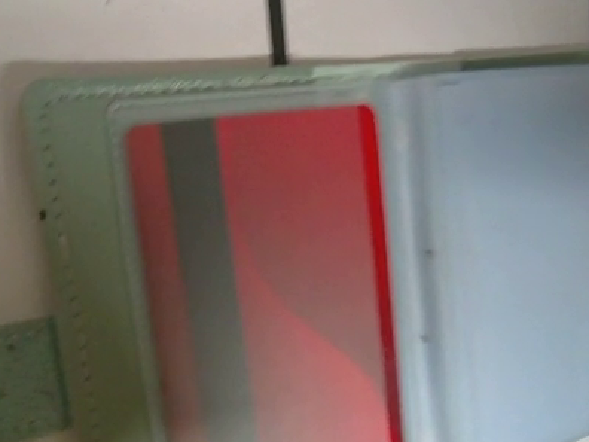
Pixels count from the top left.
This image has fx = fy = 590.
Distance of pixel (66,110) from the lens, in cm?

Approximately 10.3 cm.

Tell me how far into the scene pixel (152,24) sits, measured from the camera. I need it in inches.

Approximately 4.4 in.

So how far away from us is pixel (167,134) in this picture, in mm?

Approximately 111 mm.

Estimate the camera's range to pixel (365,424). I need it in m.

Approximately 0.133 m.

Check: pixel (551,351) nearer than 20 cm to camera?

Yep.

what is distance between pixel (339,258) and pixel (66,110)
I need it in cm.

Approximately 6.3 cm.

